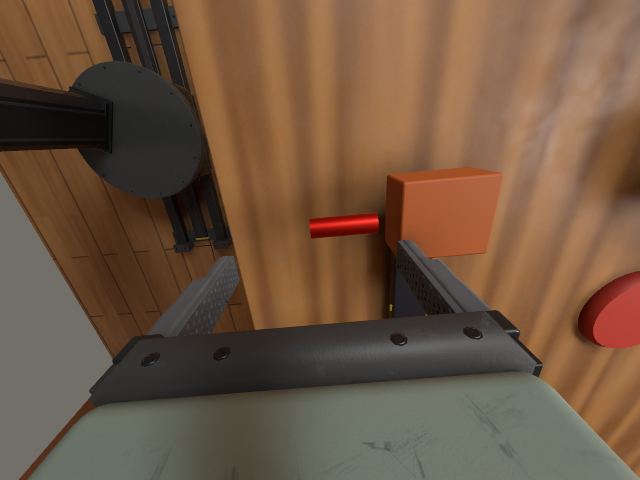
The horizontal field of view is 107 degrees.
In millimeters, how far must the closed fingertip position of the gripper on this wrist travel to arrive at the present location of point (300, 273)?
86

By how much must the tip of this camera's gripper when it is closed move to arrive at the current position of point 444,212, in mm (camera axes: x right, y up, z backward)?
(82, 32, 12)

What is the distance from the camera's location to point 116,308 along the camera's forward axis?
1343mm

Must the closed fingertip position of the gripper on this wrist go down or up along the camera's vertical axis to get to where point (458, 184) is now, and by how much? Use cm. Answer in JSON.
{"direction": "up", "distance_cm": 4.8}

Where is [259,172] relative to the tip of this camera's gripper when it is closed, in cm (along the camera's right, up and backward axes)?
(-5.0, 7.3, -4.1)

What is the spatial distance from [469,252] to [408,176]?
0.067 m

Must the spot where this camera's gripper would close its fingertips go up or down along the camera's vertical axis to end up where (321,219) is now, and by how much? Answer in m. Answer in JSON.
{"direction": "up", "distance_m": 0.028}

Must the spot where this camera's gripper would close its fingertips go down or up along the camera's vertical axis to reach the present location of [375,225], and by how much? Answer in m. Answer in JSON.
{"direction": "up", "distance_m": 0.024}

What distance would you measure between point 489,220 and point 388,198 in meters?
0.066

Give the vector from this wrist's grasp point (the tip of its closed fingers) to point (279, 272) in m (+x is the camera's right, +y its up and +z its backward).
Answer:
(-0.039, -0.019, -0.080)

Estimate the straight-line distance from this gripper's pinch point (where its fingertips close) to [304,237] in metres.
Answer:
0.069

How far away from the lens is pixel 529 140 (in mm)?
200

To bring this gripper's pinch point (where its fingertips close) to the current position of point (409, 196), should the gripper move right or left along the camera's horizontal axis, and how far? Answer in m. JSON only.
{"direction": "right", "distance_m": 0.058}

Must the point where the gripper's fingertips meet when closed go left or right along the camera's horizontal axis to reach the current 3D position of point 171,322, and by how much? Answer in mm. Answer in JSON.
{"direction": "left", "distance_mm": 61}

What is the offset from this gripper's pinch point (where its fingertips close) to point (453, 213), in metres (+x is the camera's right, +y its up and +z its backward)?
(0.088, 0.031, 0.011)

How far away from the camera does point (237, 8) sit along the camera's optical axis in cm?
16.2

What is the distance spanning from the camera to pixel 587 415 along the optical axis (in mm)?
353

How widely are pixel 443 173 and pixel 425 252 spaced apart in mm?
54

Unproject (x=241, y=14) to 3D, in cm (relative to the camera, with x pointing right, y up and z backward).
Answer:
(-5.4, 15.5, -16.3)

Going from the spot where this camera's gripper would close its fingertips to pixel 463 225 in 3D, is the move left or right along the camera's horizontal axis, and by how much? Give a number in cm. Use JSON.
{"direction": "right", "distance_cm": 9.7}
